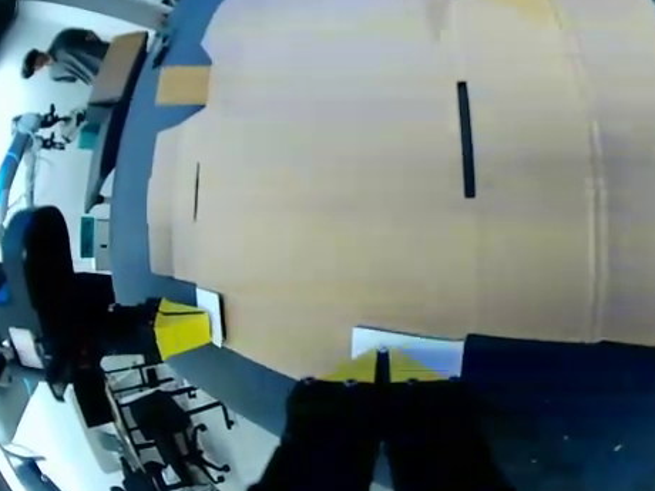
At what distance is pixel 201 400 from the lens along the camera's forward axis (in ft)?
6.355

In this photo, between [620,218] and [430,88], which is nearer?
[620,218]

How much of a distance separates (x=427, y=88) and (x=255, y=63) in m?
0.134

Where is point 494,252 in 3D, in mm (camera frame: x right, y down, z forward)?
(52, 3, 83)

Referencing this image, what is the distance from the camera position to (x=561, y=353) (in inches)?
2.65

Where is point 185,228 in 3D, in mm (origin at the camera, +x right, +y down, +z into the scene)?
(-114, -13, 220)

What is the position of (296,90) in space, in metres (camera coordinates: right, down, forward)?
(-0.019, -0.082, 0.144)

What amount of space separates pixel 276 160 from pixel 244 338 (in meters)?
0.102

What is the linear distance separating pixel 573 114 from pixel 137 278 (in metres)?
0.438

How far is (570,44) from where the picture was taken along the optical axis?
59 millimetres

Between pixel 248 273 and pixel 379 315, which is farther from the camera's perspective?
pixel 248 273

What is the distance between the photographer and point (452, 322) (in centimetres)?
9.1

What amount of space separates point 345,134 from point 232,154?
0.090 metres

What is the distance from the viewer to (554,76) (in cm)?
6.6

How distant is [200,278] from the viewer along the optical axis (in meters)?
0.202

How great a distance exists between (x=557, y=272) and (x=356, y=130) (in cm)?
9.4

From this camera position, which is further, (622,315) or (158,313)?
(158,313)

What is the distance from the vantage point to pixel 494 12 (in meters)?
0.077

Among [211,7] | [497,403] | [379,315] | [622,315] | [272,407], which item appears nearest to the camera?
[622,315]

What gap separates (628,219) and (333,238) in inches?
4.32

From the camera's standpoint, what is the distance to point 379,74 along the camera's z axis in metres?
0.112

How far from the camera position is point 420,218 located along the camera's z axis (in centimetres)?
10.0

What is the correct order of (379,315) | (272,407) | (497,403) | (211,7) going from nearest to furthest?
(497,403) < (379,315) < (272,407) < (211,7)
